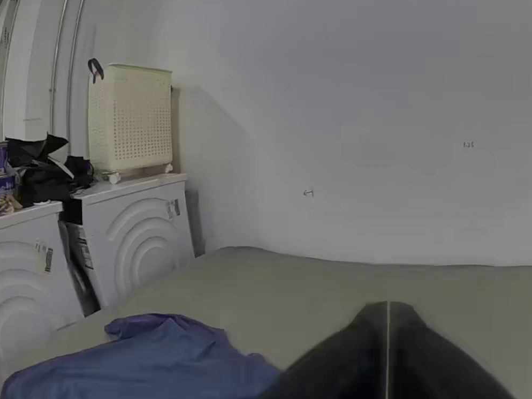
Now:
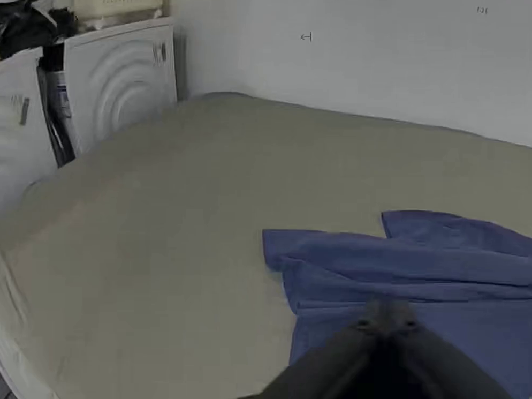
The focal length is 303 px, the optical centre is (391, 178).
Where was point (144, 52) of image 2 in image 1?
[158, 209]
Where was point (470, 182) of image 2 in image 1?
[477, 326]
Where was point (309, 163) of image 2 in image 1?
[320, 327]
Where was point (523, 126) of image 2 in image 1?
[529, 245]
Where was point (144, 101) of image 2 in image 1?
[163, 255]
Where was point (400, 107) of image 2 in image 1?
[407, 251]
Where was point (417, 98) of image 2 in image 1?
[421, 240]
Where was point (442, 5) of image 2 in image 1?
[431, 147]
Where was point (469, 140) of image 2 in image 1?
[477, 274]
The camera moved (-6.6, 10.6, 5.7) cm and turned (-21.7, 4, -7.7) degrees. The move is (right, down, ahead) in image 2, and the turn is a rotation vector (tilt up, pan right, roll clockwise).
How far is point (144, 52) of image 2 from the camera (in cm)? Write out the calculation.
Match in image 1: (158, 209)
Lens distortion: too large to triangulate
Depth by eye ~ 83.8 cm
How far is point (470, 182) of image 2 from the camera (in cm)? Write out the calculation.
Match in image 1: (477, 326)
Lens distortion: too large to triangulate
Depth by eye ~ 77.4 cm
